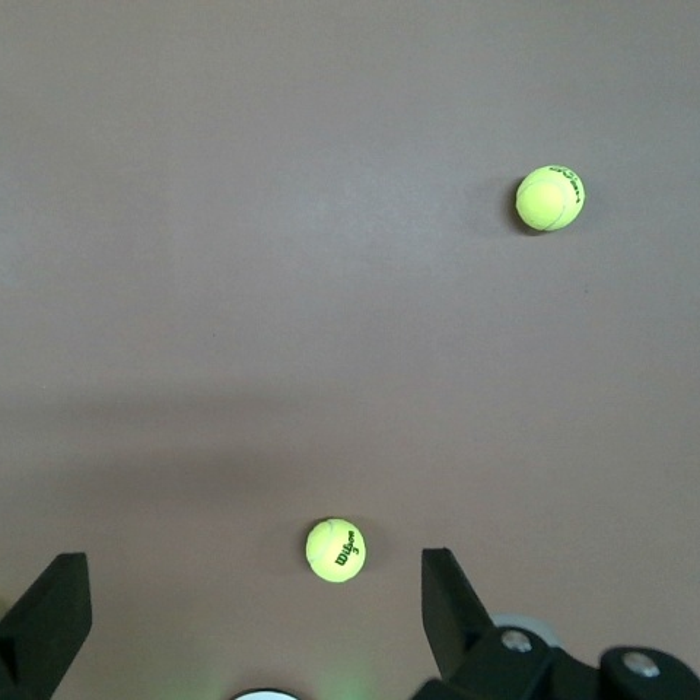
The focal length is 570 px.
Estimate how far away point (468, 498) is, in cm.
66.7
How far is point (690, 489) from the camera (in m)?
0.661
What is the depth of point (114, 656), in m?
0.700
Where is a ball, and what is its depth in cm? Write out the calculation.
Pixel: (550, 193)
Endpoints: (528, 176), (572, 220)
Size in the image = sqrt((572 - 528)^2 + (220 - 176)^2) = 62 px
Actual size ≈ 6.5 cm
Depth = focal length * actual size / size in the image = 570 * 6.5 / 62 = 59.8 cm
